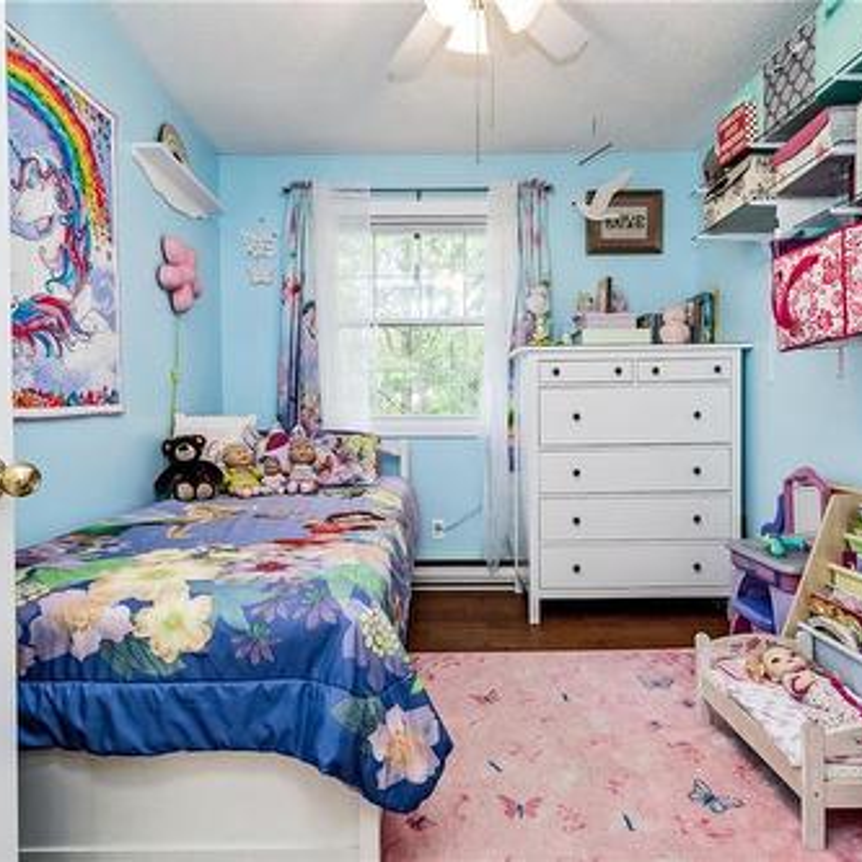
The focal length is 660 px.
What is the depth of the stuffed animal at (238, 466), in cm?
289.6
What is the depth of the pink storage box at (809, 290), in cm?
194.6
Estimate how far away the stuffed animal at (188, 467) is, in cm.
277.0
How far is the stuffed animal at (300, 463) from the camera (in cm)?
307.0
